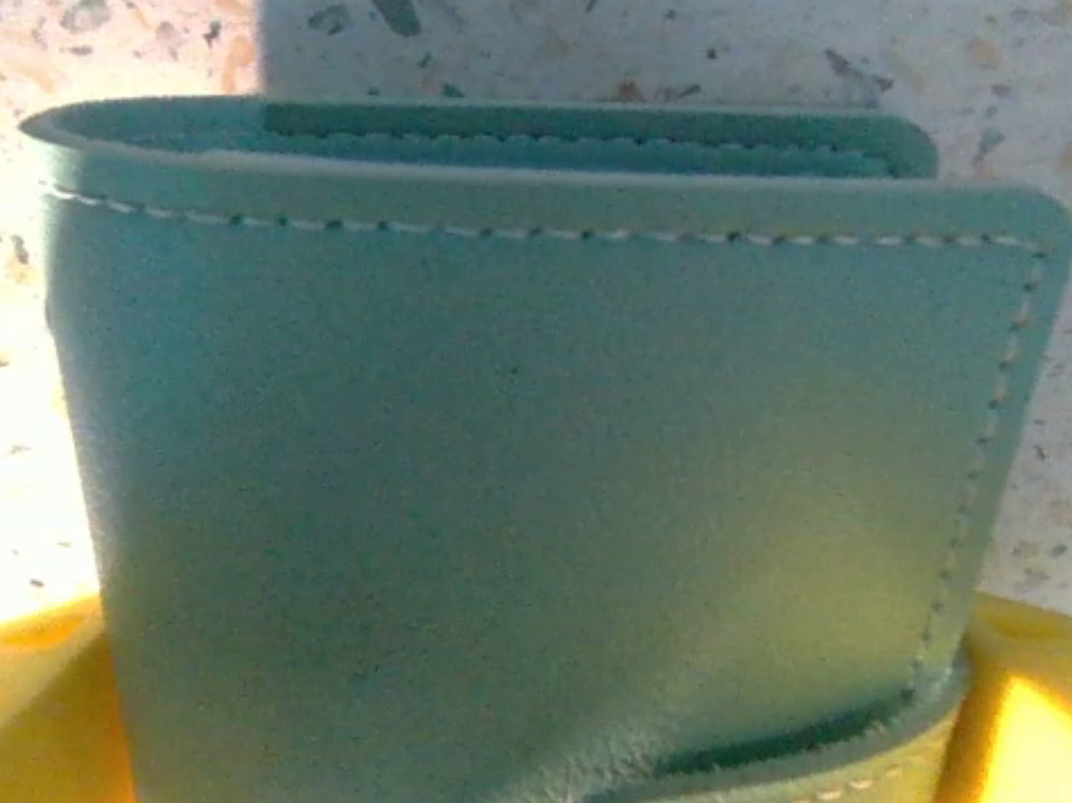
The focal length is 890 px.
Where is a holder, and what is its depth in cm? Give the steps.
Position in the image: (532, 498)
Edges: (80, 467), (1009, 467)
Size in the image = 1009 - 80 = 929 px
True size ~ 6.7 cm
Distance from the camera = focal length * true size / size in the image = 890 * 6.7 / 929 = 6.4 cm
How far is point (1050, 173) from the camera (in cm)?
8.0
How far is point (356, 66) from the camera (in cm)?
7.8
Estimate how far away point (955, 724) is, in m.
0.076
